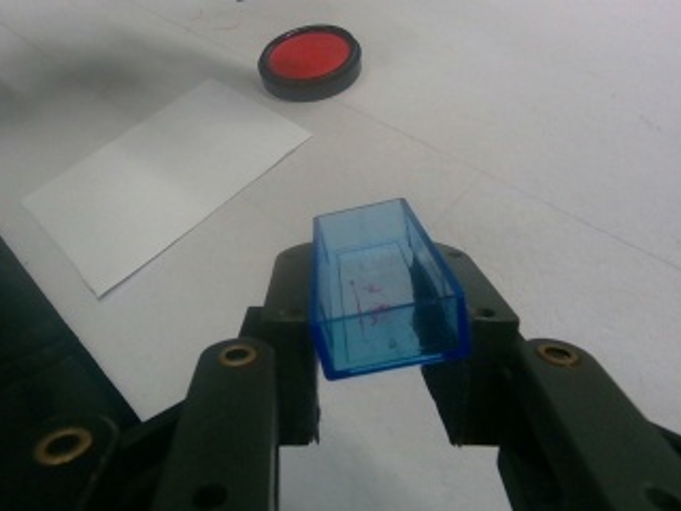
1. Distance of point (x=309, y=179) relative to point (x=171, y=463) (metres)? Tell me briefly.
Around 0.217 m, point to point.
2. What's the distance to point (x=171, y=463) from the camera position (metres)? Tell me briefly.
Around 0.050 m.
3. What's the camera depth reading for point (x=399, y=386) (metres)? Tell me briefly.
Its depth is about 0.186 m.
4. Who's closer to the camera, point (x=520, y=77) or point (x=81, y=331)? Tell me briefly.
Point (x=81, y=331) is the nearer one.
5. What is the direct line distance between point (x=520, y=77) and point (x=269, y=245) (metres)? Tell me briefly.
~0.189 m
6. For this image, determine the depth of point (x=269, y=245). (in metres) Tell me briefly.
0.234 m, roughly.
